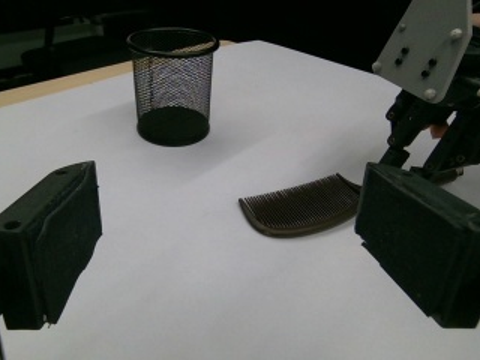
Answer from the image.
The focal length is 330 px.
Prompt: To start with the rightmost of the two items in the image, which should the arm pick up, the brown comb or the cup?
A) the brown comb
B) the cup
Response: A

Prompt: If this photo were flipped vertically, which side of the cup would the brown comb appear on, right or left?
A) right
B) left
Response: A

